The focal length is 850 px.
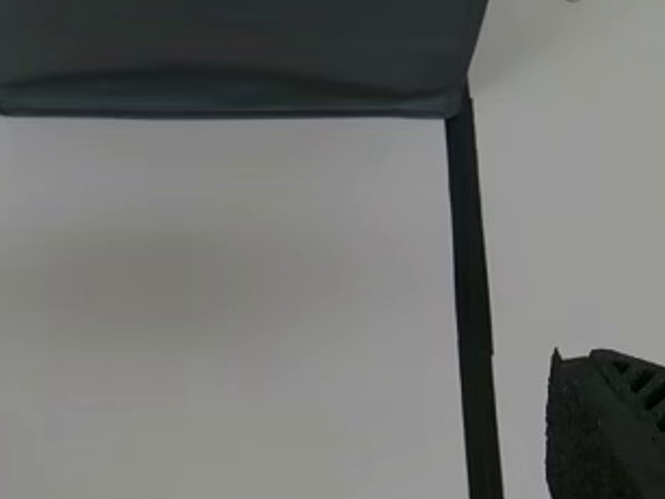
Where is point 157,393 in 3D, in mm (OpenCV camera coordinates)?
(-93, 77, 448)

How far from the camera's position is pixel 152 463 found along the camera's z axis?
0.429 m

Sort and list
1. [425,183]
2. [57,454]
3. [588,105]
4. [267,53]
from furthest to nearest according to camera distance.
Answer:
[588,105] → [425,183] → [267,53] → [57,454]

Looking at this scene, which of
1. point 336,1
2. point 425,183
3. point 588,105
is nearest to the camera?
point 336,1

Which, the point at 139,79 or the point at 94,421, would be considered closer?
the point at 94,421

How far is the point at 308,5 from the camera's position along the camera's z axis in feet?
1.511

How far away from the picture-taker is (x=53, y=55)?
0.495 metres

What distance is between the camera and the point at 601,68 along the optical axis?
0.577 meters

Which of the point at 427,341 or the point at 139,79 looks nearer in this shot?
the point at 427,341

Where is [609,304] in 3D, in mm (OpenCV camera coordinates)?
(160, 32, 490)

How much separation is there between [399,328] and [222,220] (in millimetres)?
122

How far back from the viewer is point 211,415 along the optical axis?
0.444m

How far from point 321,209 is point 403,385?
119mm

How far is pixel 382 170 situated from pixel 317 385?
0.146 m

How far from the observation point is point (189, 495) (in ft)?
1.384

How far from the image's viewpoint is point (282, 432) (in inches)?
17.37

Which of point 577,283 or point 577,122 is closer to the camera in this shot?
point 577,283

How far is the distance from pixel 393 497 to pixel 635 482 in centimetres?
35.7

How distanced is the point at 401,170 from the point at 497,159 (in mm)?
61

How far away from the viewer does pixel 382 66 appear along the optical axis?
1.670 ft

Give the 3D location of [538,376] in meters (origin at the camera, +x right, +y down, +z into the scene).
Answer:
(0.113, 0.070, 0.465)

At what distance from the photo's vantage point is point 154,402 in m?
0.445

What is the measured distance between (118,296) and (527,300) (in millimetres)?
232
